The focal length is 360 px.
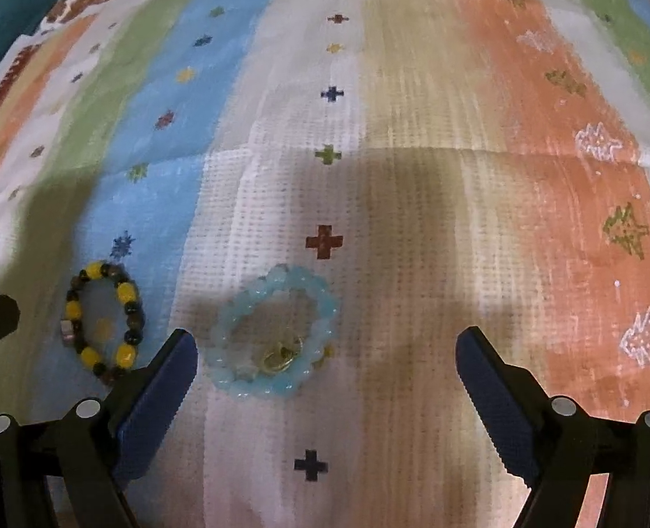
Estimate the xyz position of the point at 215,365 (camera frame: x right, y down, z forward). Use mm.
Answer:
(-56, 52, 172)

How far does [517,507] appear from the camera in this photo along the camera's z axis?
0.397 feet

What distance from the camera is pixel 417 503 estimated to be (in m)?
0.132

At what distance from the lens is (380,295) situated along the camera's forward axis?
174 mm

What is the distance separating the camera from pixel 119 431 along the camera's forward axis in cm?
6.5

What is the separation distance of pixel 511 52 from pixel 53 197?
41.6 centimetres

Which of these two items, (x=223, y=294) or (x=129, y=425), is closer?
(x=129, y=425)

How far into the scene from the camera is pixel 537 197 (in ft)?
0.588

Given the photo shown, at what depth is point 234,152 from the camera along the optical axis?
0.736ft

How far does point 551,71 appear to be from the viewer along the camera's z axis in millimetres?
219

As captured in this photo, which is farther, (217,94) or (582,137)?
(217,94)

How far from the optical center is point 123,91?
288mm

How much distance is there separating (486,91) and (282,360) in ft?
0.727

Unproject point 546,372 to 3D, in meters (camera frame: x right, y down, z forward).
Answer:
(0.108, 0.055, 0.146)

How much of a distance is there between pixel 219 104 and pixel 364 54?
0.398 ft

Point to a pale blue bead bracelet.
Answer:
(274, 333)

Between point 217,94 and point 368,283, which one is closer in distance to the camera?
point 368,283

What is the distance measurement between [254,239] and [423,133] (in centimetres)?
12.2
